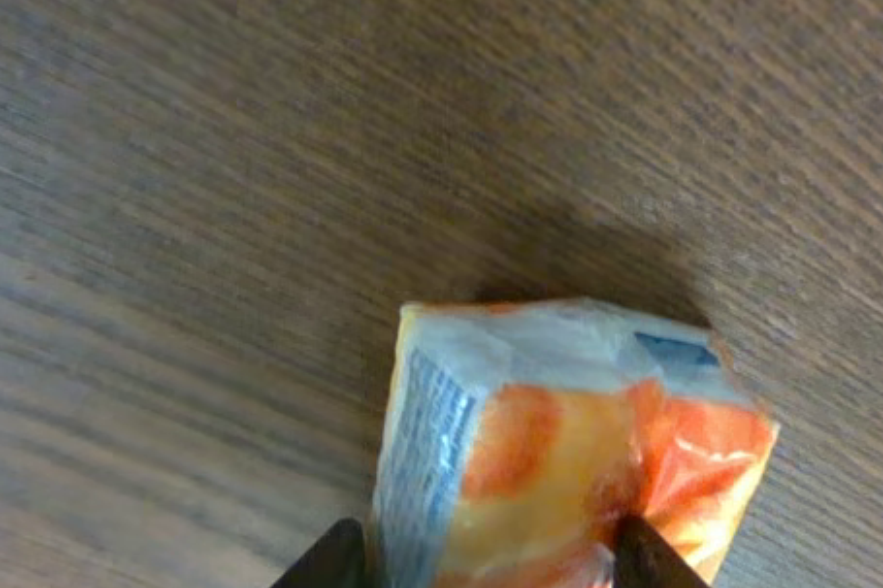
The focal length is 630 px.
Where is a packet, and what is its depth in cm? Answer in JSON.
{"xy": [573, 422], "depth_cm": 7.4}
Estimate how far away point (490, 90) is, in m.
0.09
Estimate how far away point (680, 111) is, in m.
0.09
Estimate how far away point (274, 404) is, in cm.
9.7
